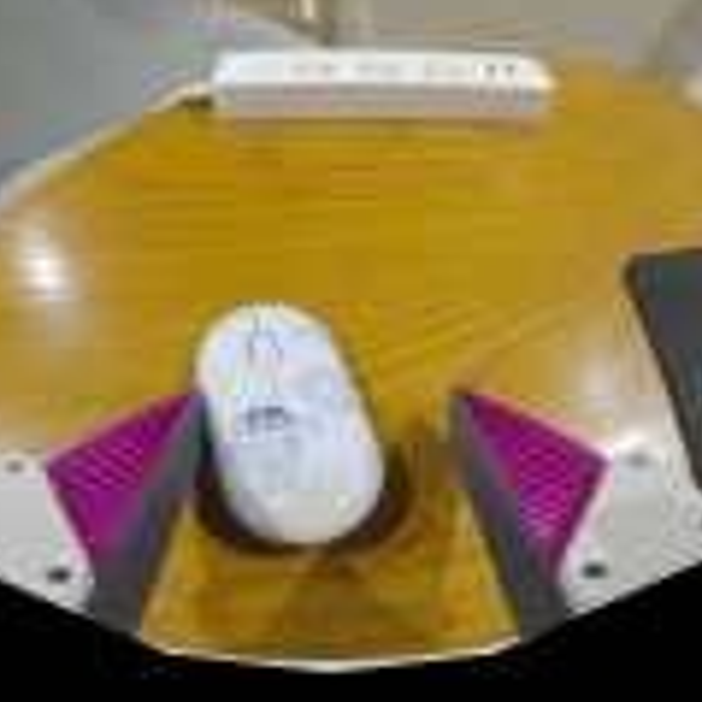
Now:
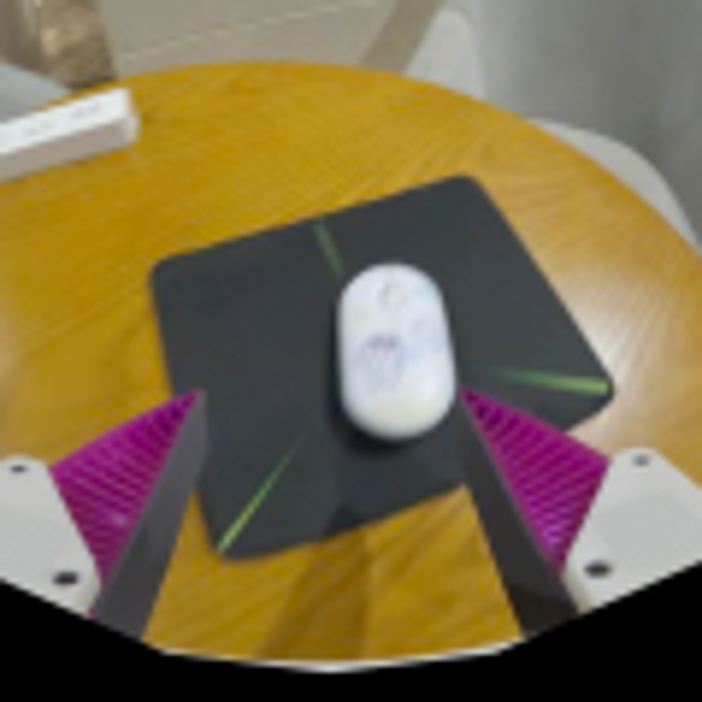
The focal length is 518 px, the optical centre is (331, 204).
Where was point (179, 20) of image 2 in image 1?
[450, 20]
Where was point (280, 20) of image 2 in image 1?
[539, 48]
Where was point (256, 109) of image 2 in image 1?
[654, 123]
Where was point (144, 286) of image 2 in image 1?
[622, 280]
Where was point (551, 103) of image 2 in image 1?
out of view
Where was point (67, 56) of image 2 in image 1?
hidden
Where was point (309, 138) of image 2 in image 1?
out of view
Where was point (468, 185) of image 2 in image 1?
out of view
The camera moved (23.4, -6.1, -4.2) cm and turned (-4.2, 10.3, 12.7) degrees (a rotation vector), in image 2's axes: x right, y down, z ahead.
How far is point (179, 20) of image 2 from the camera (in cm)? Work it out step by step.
In image 1: (450, 20)
Lens distortion: too large to triangulate
Estimated depth ~ 81.8 cm
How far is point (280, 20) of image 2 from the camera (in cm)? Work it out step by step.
In image 1: (539, 48)
Lens distortion: too large to triangulate
Estimated depth ~ 89.8 cm
